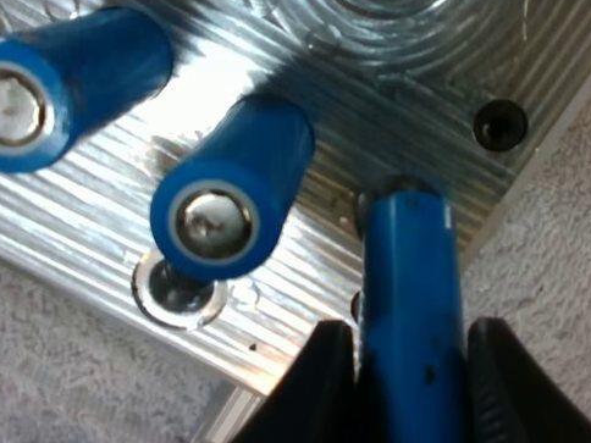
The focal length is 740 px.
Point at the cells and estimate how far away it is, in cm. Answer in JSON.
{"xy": [233, 187], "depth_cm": 10.2}
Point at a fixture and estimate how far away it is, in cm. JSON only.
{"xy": [581, 4], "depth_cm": 13.9}
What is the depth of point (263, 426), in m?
0.079
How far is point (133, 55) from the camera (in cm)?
12.4
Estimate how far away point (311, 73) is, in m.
0.143
